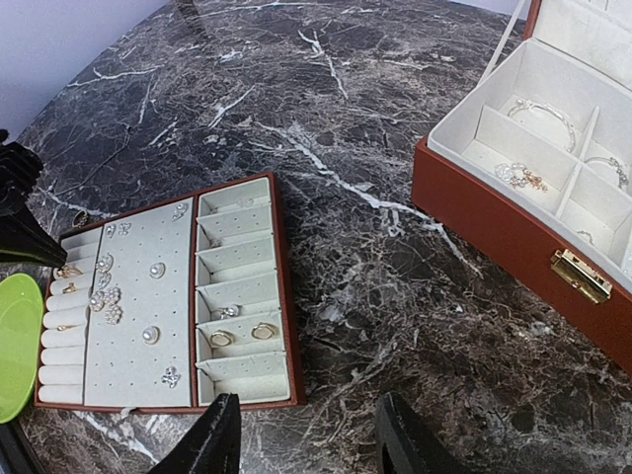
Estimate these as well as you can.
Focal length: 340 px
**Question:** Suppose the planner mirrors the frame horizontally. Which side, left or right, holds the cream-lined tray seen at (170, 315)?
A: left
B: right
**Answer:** B

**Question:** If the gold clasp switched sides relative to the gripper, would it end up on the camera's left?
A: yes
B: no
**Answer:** A

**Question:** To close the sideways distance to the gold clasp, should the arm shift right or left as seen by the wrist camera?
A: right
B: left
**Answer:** A

